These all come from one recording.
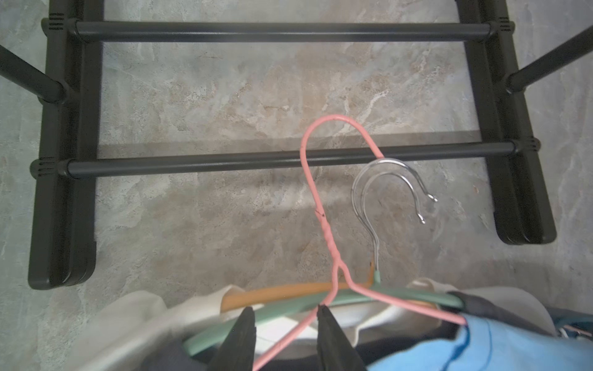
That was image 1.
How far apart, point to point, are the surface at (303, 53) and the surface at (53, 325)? 427 millimetres.
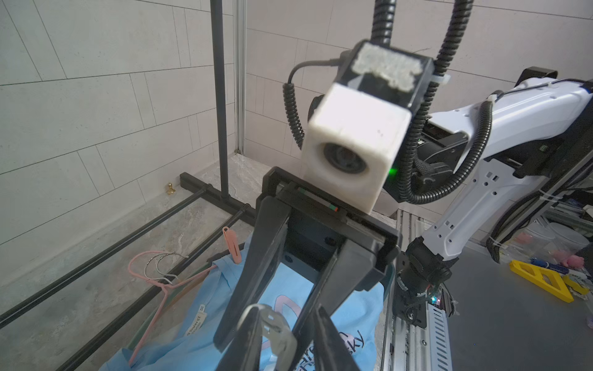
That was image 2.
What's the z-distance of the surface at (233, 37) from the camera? 715 millimetres.
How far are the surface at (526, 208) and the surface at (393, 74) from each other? 817 millimetres.
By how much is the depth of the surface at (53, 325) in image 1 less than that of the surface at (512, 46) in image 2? 264 millimetres.
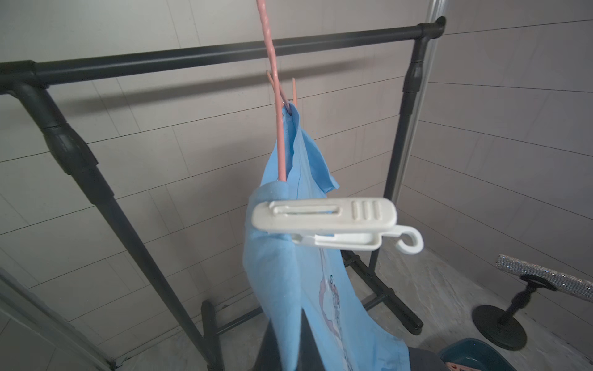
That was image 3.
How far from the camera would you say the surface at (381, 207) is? 74 millimetres.
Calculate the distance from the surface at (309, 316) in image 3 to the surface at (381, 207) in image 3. 55 millimetres.
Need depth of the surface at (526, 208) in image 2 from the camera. 582 millimetres.
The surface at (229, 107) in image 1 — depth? 269 millimetres.
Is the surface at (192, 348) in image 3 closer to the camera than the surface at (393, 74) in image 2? No.
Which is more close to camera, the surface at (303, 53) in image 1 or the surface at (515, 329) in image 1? The surface at (515, 329) in image 1.
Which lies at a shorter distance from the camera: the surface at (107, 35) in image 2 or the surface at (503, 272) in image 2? The surface at (107, 35) in image 2.
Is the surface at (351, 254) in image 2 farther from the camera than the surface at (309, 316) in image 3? Yes.
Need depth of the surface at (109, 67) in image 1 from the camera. 263 millimetres.
